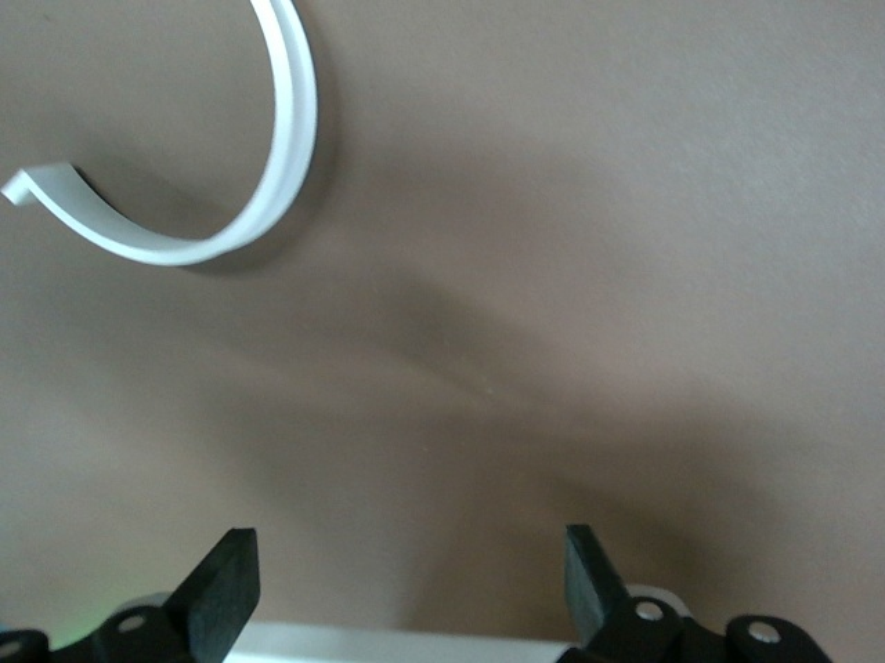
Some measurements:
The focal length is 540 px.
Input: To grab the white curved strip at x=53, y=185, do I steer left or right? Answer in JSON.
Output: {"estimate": "left"}
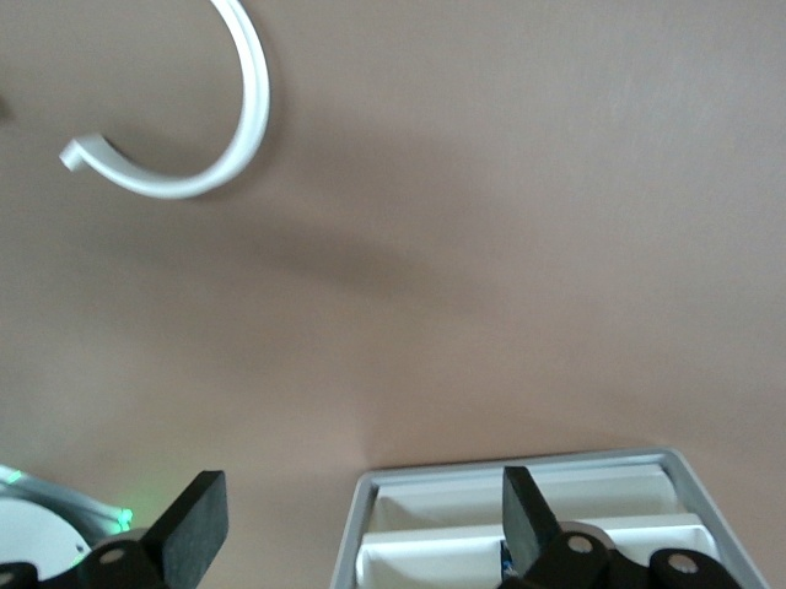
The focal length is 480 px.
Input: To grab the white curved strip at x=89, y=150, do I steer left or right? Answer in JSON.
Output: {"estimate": "left"}
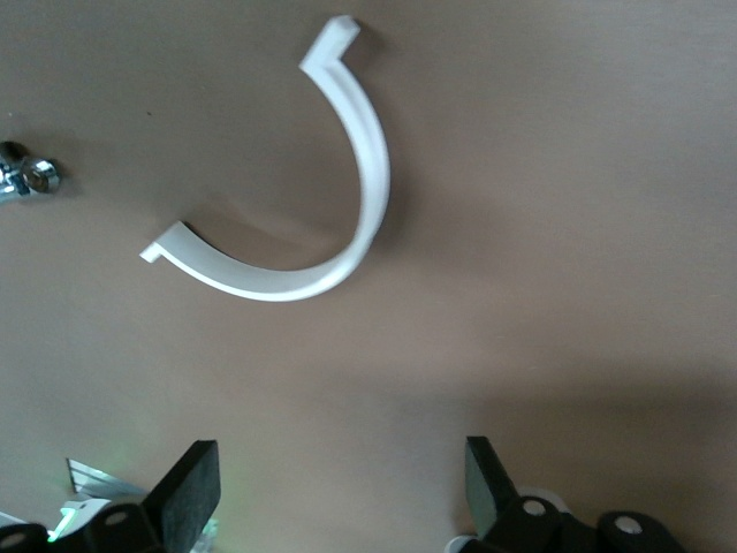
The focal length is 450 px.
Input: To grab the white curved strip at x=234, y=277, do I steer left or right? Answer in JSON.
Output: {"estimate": "left"}
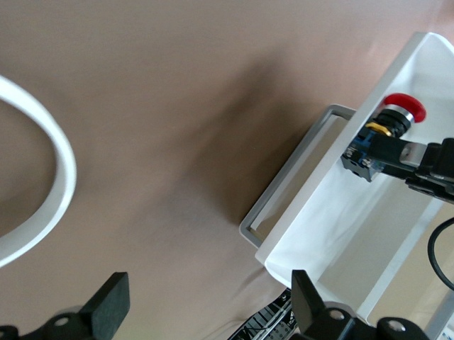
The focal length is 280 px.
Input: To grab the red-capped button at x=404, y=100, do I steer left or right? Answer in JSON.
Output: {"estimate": "right"}
